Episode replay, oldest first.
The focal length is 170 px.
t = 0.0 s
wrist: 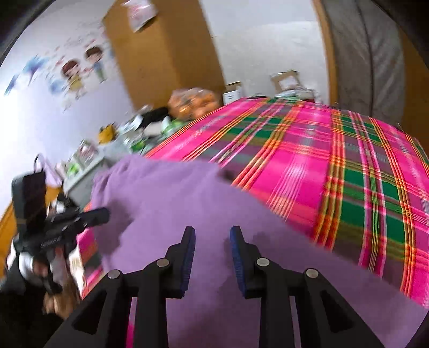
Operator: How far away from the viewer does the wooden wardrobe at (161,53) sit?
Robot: Around 33.1 inches
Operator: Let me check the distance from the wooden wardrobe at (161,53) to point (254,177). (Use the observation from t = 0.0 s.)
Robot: Around 47.5 inches
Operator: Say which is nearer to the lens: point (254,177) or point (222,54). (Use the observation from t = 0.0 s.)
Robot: Point (254,177)
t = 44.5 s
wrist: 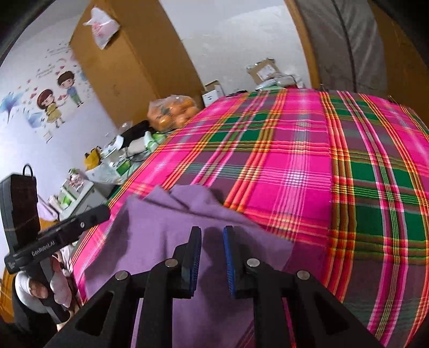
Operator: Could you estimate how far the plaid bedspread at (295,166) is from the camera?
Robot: Around 8.0 inches
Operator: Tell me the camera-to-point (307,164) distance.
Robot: Around 7.7 inches
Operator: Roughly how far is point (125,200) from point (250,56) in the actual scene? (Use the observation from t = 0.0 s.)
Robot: Around 56.9 inches
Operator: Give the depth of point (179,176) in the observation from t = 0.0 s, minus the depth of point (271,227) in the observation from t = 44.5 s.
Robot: 4.1 inches
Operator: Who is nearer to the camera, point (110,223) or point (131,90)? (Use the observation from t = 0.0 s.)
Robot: Point (110,223)
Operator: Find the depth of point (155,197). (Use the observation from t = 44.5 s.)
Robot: Around 8.6 inches
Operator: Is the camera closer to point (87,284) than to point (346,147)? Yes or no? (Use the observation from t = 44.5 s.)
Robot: Yes
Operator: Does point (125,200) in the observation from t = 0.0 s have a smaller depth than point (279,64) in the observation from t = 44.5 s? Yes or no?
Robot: Yes
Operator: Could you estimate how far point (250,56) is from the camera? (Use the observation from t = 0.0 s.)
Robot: Around 40.5 inches
